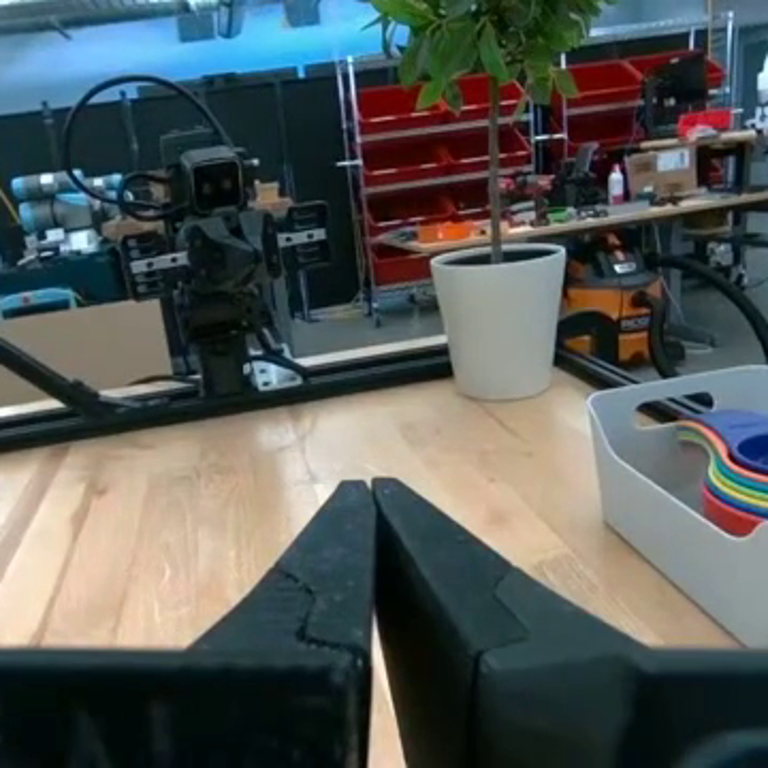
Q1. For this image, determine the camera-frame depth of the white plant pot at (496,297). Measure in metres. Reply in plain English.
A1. From the viewpoint of this photo, the white plant pot at (496,297) is 0.642 m away.

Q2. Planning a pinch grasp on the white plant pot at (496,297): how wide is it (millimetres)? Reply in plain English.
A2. The real width of the white plant pot at (496,297) is roughly 107 mm.

